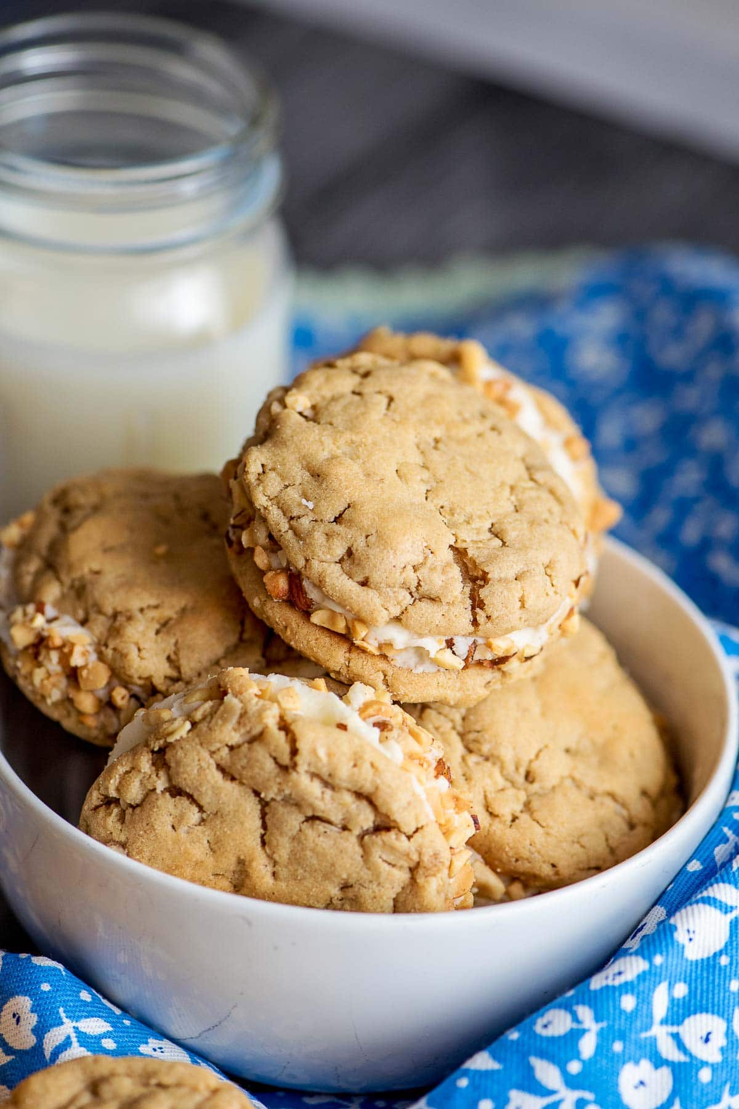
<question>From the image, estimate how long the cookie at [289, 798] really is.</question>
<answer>0.070 m</answer>
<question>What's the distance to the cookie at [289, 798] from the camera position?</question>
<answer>0.335 m</answer>
